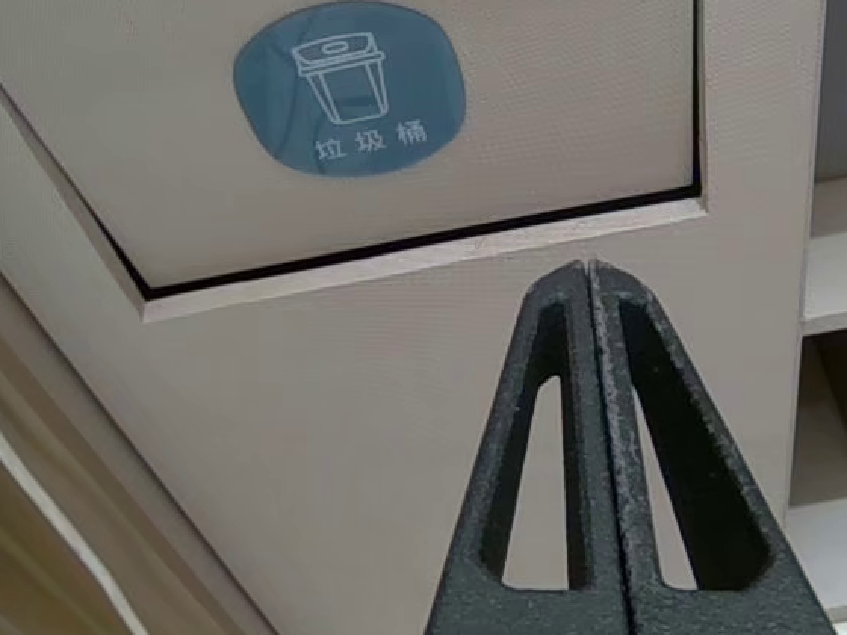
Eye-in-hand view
**What's the z-distance of the round blue sticker from the camera? Give it in inches.**
17.4

**Tell me the width of the round blue sticker in the real world. Give it in inches.**
3.9

